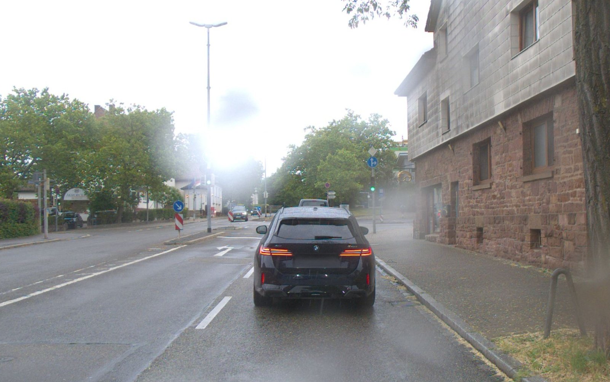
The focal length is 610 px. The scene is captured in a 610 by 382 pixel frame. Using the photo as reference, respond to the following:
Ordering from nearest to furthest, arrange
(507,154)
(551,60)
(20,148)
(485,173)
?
(551,60) → (507,154) → (485,173) → (20,148)

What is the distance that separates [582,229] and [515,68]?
451cm

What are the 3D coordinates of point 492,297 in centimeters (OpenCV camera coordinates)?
(303, 163, 977)

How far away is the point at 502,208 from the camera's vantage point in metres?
16.0

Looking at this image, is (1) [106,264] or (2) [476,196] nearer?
(1) [106,264]

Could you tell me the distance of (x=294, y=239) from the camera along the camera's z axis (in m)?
8.62

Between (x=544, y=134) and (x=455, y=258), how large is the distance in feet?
13.2

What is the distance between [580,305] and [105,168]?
5239 centimetres

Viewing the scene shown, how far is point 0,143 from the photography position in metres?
50.4

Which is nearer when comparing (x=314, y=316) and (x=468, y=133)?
(x=314, y=316)

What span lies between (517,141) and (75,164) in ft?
167

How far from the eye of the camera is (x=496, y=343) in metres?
6.64

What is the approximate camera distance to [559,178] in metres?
12.4

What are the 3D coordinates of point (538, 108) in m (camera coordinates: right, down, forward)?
(5.22, -1.77, 13.50)

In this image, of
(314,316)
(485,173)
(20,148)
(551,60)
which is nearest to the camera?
(314,316)

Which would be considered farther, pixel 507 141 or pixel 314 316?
pixel 507 141

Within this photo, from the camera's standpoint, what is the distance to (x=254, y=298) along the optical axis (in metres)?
8.61

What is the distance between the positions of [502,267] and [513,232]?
1732 millimetres

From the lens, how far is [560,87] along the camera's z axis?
40.3 ft

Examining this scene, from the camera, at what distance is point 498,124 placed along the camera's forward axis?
16196mm

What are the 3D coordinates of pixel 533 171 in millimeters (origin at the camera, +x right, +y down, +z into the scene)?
(5419, -453, 14310)

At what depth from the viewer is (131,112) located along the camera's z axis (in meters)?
55.8

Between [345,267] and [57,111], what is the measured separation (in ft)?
170
